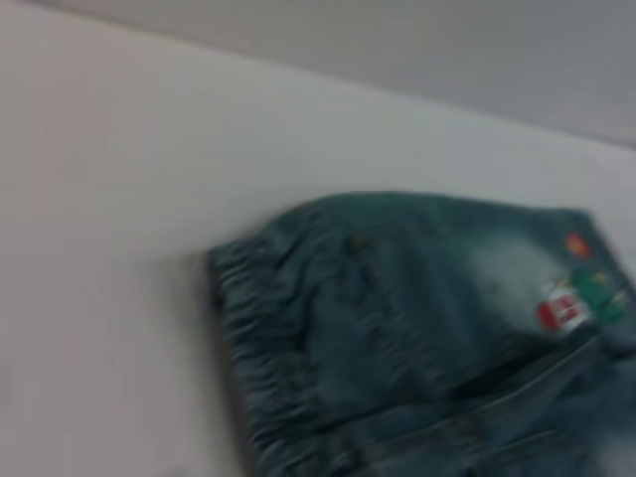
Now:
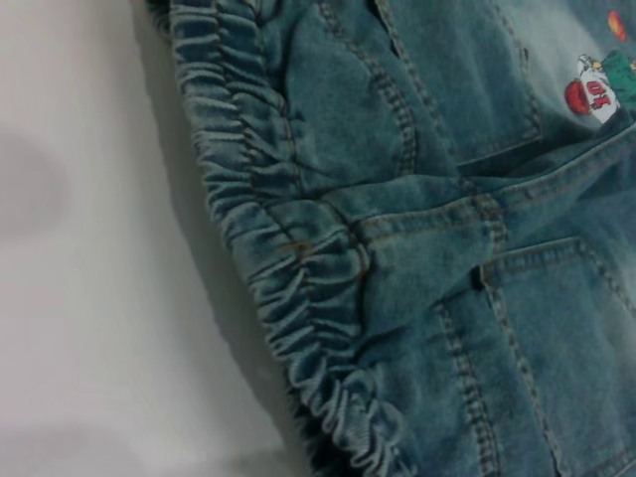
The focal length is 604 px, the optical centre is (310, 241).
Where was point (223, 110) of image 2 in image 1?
[259, 374]
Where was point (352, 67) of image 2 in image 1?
[353, 324]
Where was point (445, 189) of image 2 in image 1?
[431, 412]
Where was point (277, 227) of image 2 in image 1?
[300, 457]
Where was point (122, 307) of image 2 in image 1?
out of view
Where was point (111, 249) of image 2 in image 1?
out of view
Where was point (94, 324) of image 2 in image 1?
out of view
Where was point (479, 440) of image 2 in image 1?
out of view
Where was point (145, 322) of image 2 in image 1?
out of view
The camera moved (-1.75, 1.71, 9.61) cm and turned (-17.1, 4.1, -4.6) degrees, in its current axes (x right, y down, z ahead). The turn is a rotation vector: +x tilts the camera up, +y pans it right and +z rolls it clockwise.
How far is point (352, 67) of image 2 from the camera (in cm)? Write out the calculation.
Match in image 1: (353, 324)
Lens distortion: small
Corrected for the turn = (353, 324) rotated by (17.1, -4.1, 4.6) degrees = (310, 144)
Shift in y = 144 - 67 = 77 px
Pixels from centre = 144 - 241 = -97 px
Depth = (focal length * move down - pixels from centre * move ahead) / shift = (604 * 1.71 - (-97) * 9.61) / 77 = (1032.84 - (-932.17)) / 77 = 1965.01 / 77 = 25.5 cm
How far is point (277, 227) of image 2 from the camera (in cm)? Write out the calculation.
Match in image 1: (300, 457)
Lens distortion: small
Corrected for the turn = (300, 457) rotated by (17.1, -4.1, 4.6) degrees = (249, 266)
Shift in y = 266 - 227 = 39 px
Pixels from centre = 266 - 241 = 25 px
Depth = (focal length * move down - pixels from centre * move ahead) / shift = (604 * 1.71 - 25 * 9.61) / 39 = (1032.84 - 240.25) / 39 = 792.59 / 39 = 20.3 cm
